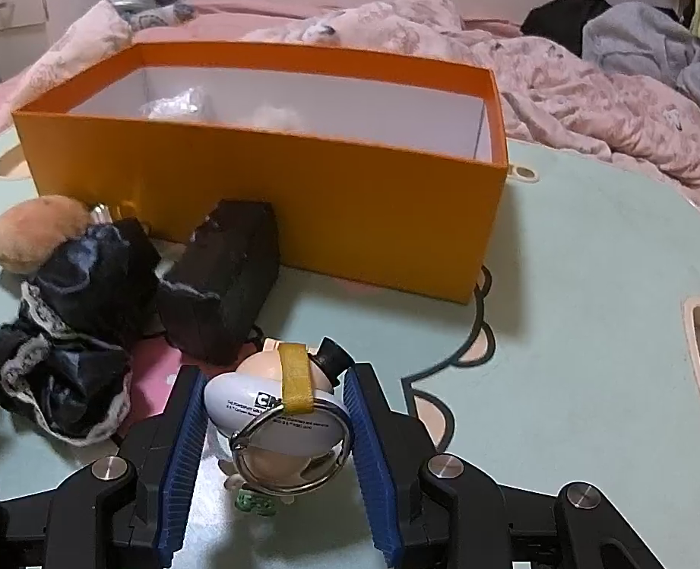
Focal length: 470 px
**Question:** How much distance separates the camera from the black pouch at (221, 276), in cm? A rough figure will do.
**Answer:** roughly 15 cm

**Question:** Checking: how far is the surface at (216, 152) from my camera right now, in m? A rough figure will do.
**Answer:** roughly 0.18 m

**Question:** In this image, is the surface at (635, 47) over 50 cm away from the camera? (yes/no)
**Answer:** yes

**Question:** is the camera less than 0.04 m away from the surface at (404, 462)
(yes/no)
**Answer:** no

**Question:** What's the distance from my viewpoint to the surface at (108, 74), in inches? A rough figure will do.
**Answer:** roughly 10 in

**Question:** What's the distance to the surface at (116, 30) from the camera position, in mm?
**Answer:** roughly 406 mm

